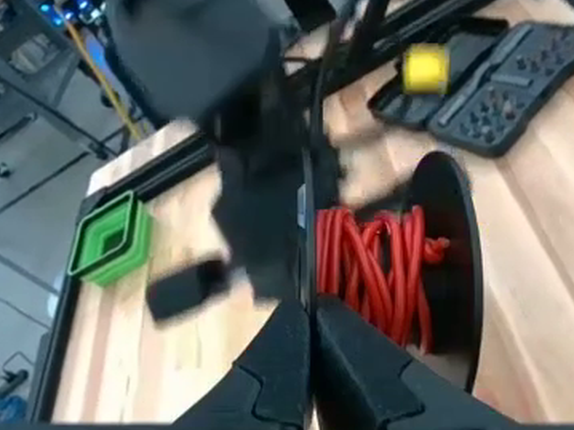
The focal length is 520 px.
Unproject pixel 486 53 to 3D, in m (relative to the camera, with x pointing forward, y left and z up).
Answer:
(0.576, -0.215, 0.174)

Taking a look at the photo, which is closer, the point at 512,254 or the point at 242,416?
the point at 242,416

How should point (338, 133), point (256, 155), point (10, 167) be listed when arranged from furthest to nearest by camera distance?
point (10, 167) > point (338, 133) > point (256, 155)

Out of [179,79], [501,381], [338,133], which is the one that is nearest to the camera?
[179,79]

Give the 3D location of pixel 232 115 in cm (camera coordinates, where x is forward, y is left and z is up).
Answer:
(23.8, 2.5, 4.5)

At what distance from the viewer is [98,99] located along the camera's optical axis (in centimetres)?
344.8

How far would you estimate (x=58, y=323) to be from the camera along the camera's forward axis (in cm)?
73.3

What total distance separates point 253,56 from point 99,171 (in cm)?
85.4

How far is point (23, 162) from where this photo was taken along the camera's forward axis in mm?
3981

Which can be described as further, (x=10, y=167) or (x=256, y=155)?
(x=10, y=167)

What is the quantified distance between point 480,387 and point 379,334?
1.128 feet

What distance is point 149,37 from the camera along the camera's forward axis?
21.7 cm

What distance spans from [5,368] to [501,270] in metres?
2.517

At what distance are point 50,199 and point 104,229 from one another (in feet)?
9.068

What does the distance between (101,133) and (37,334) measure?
137.3 cm

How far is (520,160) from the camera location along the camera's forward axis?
1.613 feet

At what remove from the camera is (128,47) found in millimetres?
218

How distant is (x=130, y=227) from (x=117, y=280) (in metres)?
0.083

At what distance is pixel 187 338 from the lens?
59.1cm

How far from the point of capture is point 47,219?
10.191ft

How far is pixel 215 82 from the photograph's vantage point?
21.5cm

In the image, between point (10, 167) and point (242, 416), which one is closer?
point (242, 416)

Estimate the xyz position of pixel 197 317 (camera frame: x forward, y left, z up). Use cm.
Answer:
(60.4, 10.6, -12.1)
